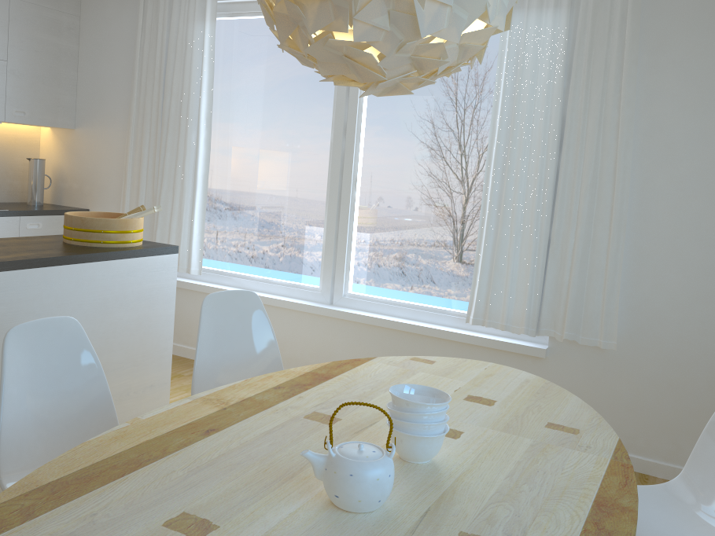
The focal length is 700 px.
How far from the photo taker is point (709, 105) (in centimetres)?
331

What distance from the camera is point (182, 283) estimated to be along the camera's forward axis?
4.83 m

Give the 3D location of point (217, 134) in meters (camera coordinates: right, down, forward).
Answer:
(-0.97, -0.92, 4.76)

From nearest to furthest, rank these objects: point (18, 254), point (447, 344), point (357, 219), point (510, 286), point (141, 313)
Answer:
1. point (18, 254)
2. point (141, 313)
3. point (510, 286)
4. point (447, 344)
5. point (357, 219)

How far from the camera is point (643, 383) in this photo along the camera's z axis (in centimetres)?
357

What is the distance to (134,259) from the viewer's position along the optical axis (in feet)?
10.8

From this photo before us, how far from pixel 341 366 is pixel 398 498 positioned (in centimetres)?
95

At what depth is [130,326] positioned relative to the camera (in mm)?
3324

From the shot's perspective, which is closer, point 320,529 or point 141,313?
point 320,529

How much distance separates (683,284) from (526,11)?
1587 millimetres

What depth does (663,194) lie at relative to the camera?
3439 mm

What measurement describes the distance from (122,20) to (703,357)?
433 cm

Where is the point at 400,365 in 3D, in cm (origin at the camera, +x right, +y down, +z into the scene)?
(15, 35, 251)

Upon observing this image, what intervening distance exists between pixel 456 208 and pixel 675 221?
115 cm

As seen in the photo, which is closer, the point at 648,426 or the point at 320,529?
the point at 320,529

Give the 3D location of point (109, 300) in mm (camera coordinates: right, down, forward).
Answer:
(-1136, 149, 3183)

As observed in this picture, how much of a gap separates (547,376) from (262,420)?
2296mm

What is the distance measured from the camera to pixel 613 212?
137 inches

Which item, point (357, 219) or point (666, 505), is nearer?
point (666, 505)

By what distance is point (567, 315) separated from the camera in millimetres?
3577

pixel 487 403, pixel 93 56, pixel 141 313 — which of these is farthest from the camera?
pixel 93 56

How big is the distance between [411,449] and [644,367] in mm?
2311

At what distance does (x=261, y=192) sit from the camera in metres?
4.63
